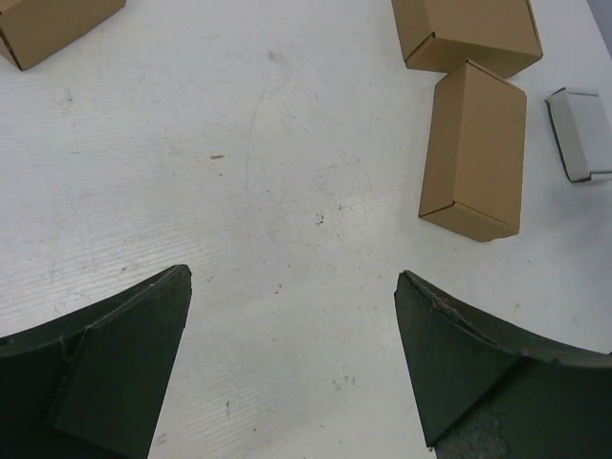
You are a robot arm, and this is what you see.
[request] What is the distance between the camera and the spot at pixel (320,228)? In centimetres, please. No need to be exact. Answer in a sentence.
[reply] The estimated depth of the spot at pixel (320,228) from the camera is 36 cm.
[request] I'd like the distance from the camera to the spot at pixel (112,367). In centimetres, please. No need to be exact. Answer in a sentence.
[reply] The spot at pixel (112,367) lies at roughly 9 cm from the camera.
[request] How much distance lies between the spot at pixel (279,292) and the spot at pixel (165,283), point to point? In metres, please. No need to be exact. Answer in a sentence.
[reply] From the spot at pixel (279,292) to the spot at pixel (165,283) it is 0.21 m.
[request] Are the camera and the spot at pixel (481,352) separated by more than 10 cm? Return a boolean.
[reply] false
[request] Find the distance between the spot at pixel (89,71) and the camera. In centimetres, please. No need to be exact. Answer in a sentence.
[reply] In this image, the depth of the spot at pixel (89,71) is roughly 31 cm.
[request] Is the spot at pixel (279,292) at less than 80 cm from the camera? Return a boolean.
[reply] true
